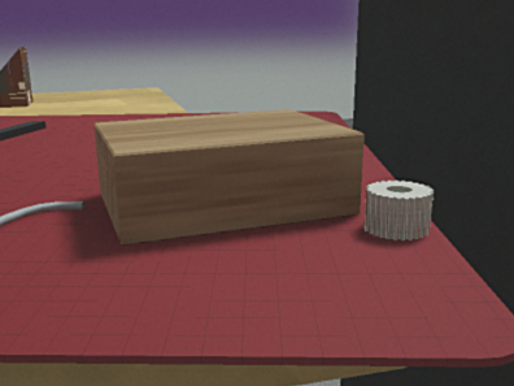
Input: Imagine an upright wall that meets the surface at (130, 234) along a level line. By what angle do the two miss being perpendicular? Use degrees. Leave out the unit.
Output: 90
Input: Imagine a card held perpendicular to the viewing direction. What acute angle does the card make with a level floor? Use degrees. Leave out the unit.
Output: 74
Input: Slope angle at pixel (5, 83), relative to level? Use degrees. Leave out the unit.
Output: 90
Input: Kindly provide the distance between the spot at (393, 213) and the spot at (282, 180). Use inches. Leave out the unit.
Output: 2
